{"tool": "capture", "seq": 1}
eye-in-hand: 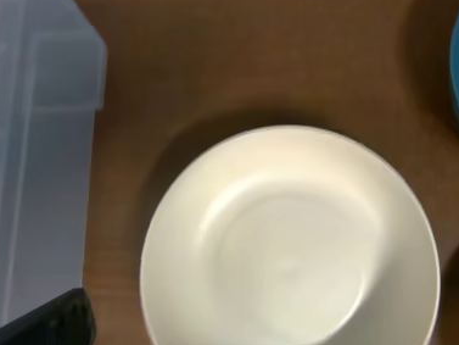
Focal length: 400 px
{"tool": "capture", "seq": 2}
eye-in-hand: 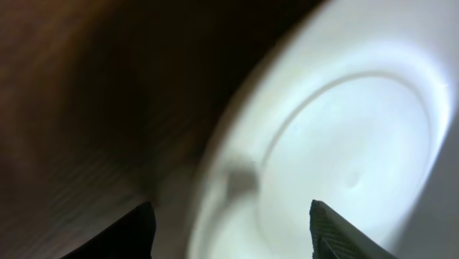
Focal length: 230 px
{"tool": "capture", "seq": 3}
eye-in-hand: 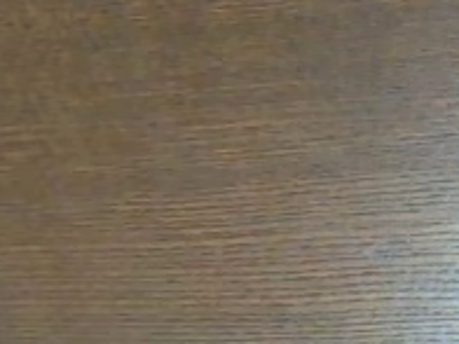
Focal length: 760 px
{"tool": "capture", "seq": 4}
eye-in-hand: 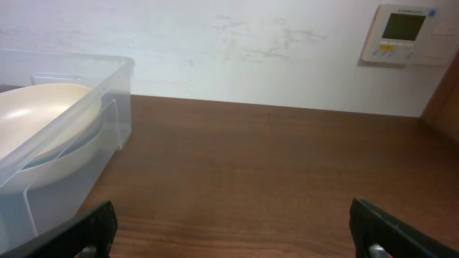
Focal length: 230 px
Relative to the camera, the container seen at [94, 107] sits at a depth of 10.9 inches.
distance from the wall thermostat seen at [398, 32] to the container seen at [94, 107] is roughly 24.9 inches
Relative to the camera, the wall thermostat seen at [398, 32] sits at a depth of 20.6 inches.
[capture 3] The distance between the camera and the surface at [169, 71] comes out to 8.2 inches.
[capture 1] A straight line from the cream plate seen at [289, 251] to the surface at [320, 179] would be 2.4 inches long.
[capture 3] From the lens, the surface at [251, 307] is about 9.2 inches away.
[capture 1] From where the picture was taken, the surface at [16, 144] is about 9.4 inches away.
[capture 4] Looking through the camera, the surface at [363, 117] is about 24.2 inches away.
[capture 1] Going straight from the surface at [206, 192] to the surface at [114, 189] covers 3.6 inches.
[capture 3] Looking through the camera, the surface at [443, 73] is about 8.0 inches away.
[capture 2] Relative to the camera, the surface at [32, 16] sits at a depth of 2.8 inches.
